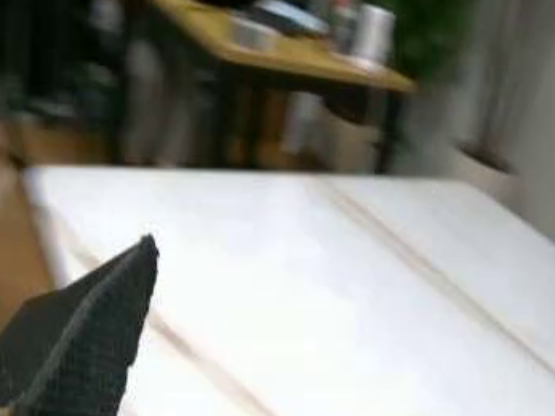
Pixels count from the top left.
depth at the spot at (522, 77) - 2444 mm
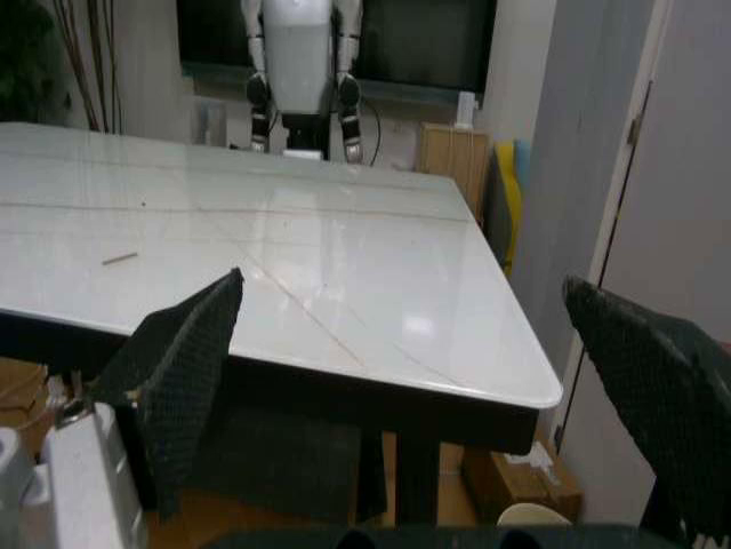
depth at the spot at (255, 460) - 1084 mm
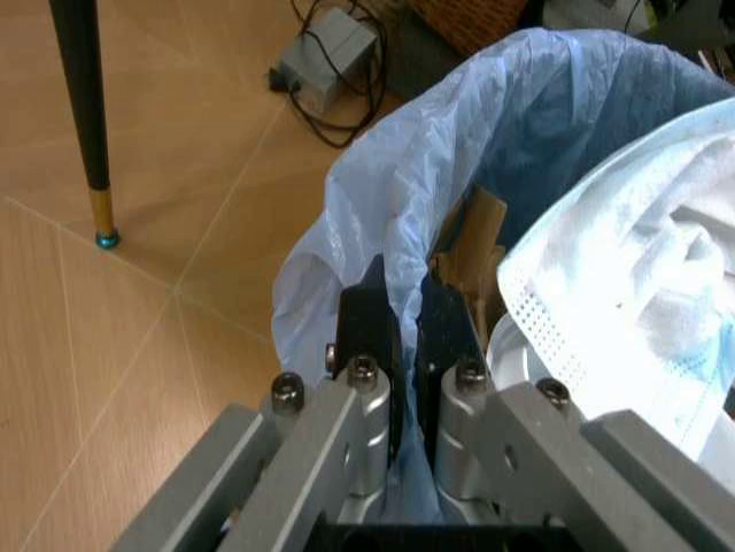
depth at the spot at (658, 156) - 116 mm
